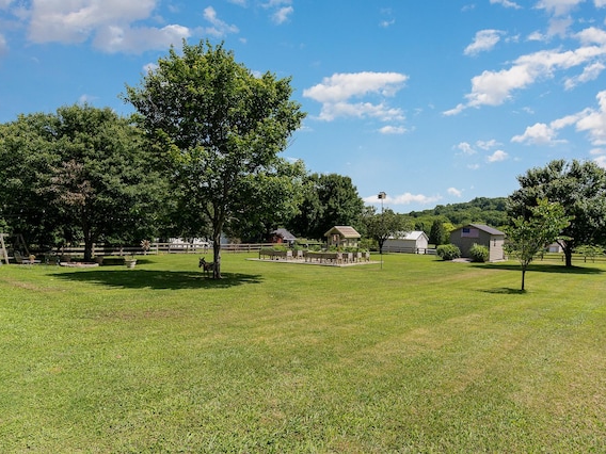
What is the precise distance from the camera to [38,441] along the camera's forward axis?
3997 mm

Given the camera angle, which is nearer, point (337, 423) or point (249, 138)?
point (337, 423)

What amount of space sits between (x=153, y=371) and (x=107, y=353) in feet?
4.58

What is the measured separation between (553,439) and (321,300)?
9.05 m

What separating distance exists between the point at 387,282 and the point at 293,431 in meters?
14.9

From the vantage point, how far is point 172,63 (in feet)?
56.8

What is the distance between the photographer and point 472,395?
5.54 meters

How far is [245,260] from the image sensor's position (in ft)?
108

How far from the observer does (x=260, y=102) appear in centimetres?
1802

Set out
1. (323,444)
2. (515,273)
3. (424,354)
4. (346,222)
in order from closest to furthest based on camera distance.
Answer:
1. (323,444)
2. (424,354)
3. (515,273)
4. (346,222)

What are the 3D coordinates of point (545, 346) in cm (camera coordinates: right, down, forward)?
(501, 248, 809)

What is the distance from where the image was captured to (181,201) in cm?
1823

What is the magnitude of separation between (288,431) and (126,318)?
22.1 feet

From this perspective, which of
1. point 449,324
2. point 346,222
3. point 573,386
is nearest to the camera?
point 573,386

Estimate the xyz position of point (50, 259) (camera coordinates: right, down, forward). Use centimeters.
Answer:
(-1643, 212, 2524)

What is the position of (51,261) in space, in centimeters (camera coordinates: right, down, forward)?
(-1620, 223, 2499)

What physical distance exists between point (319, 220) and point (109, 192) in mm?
40524

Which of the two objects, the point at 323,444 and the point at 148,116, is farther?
the point at 148,116

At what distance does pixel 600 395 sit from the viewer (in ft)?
18.7

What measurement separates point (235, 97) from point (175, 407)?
14702 millimetres

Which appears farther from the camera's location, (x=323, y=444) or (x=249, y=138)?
(x=249, y=138)

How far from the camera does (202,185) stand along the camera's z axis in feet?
57.4

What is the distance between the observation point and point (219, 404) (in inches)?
197
